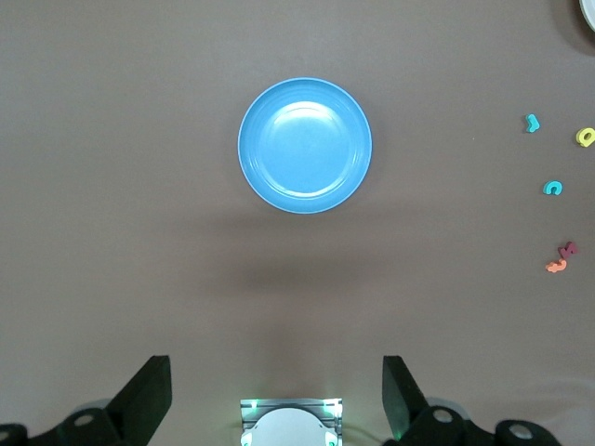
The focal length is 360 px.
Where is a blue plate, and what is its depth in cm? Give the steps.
Location: (304, 139)
Opposite edges: (304, 78), (304, 213)
Size in pixels = 213 - 78 = 135 px
Real size ≈ 19.5 cm
Depth = focal length · real size / size in pixels = 360 · 19.5 / 135 = 52.0 cm
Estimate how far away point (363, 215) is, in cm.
58.1
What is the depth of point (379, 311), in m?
0.629
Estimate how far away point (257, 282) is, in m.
0.614
